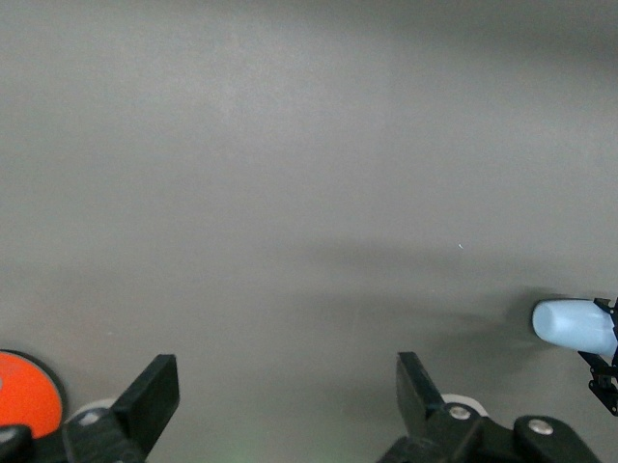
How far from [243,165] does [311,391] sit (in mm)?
368

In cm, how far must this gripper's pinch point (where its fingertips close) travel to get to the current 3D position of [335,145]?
40.0

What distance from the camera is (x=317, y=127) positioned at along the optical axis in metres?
0.510

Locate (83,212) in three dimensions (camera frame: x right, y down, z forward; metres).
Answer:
(-0.330, -0.033, 0.536)

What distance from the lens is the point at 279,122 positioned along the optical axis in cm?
50.9

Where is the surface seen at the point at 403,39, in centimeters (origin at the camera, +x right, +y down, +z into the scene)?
(11.9, -25.7, 48.6)

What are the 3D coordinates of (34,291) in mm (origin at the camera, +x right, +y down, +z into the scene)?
(-421, 85, 562)

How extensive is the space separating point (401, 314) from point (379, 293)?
4.9cm

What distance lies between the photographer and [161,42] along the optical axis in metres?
0.487

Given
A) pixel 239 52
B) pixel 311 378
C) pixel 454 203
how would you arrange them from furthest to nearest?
pixel 311 378 → pixel 454 203 → pixel 239 52

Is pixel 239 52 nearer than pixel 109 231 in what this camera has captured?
Yes

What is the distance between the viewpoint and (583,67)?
0.493m

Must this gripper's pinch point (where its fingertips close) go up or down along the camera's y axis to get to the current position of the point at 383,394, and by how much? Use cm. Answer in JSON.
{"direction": "down", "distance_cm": 19.2}

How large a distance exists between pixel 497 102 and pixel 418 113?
0.354 ft

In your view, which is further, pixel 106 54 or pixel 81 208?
pixel 81 208

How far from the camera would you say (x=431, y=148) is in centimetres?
51.6

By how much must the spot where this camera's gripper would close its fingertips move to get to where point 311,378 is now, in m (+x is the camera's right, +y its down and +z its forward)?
(0.009, 0.165, 0.429)

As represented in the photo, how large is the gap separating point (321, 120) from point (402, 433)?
1.687 ft

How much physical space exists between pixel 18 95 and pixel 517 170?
0.691 metres

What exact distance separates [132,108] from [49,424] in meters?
0.500

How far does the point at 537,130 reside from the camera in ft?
1.676

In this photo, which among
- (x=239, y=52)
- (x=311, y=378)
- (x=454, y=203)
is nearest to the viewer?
(x=239, y=52)

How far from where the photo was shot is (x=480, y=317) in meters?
0.571

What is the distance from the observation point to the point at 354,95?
50.2 cm

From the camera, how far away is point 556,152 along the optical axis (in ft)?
1.697

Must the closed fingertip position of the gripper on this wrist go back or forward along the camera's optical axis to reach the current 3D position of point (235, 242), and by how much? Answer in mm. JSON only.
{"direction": "forward", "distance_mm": 382}

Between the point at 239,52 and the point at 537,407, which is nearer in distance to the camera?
the point at 239,52
